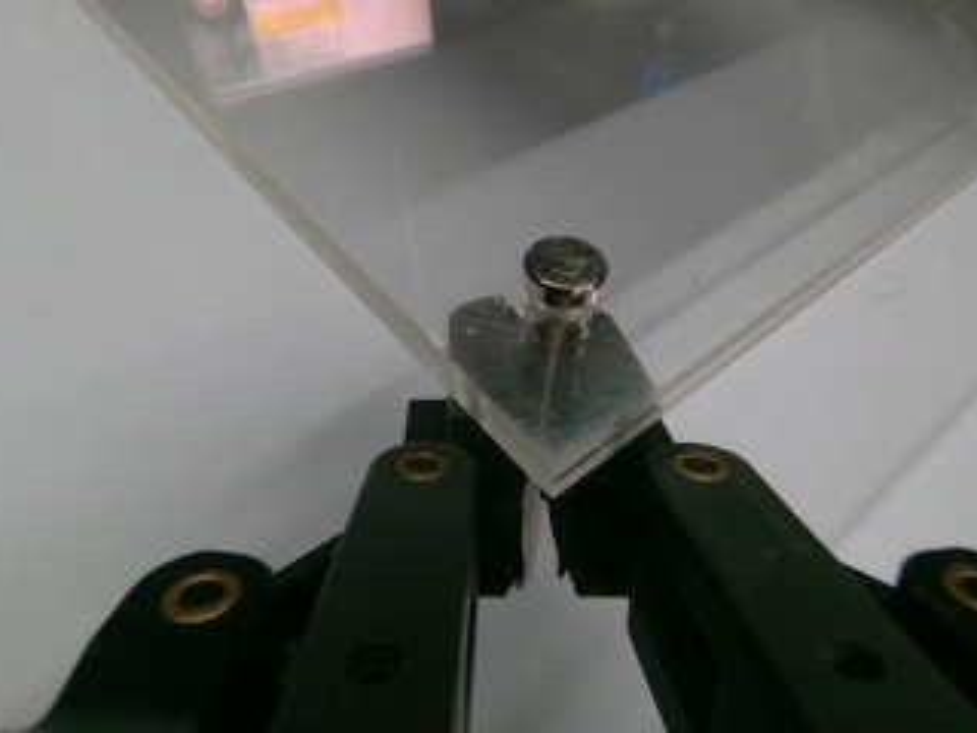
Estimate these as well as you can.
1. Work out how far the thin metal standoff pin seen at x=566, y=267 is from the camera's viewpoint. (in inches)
Around 3.2 inches
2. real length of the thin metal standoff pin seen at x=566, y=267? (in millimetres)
Around 13 millimetres
